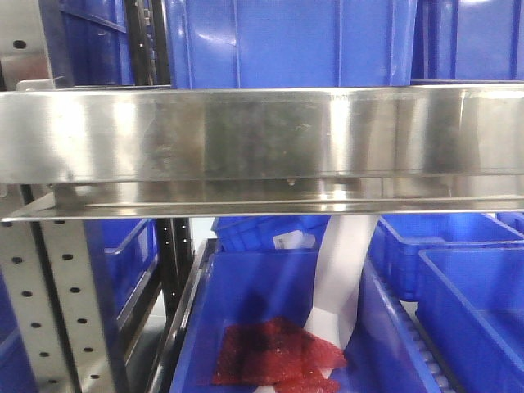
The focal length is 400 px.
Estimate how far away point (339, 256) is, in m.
0.888
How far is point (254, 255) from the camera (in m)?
0.972
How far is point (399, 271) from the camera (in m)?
1.042
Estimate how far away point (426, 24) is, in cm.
68.1
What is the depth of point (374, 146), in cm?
30.7
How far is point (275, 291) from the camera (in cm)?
93.9
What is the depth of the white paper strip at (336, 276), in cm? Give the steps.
Actual size ≈ 10.4 cm
Opposite edges: (314, 270), (359, 282)
Apparent size = √((359 − 314)² + (282 − 270)²) = 47 px
Depth = focal length × actual size / apparent size = 400 × 10.4 / 47 = 88.5 cm
